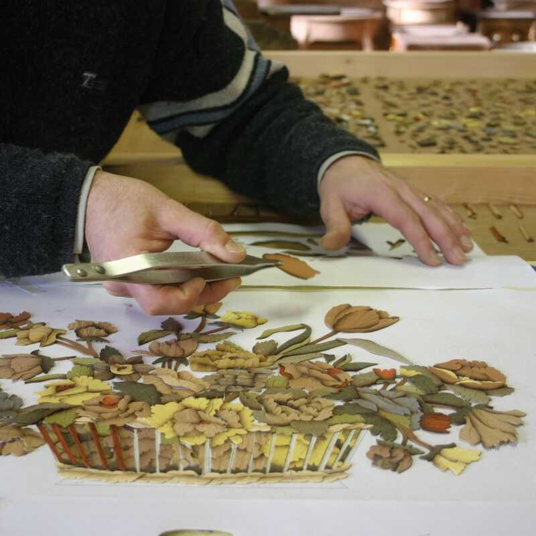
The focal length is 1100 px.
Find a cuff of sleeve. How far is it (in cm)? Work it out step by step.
Location: (83, 210)
Opposite edges: (77, 259), (92, 166)
Size in pixels = √((92 − 77)² + (259 − 166)²) = 94 px
True size ≈ 8.2 cm
Distance = focal length × true size / size in pixels = 1100 × 8.2 / 94 = 96.0 cm
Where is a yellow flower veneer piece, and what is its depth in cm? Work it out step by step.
Location: (455, 459)
Opposite edges: (433, 462), (481, 453)
Size in pixels = √((481 − 433)² + (462 − 453)²) = 49 px
True size ≈ 3.4 cm
Distance = focal length × true size / size in pixels = 1100 × 3.4 / 49 = 76.3 cm
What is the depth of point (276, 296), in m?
1.023
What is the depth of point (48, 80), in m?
1.176
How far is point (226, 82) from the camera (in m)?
1.320
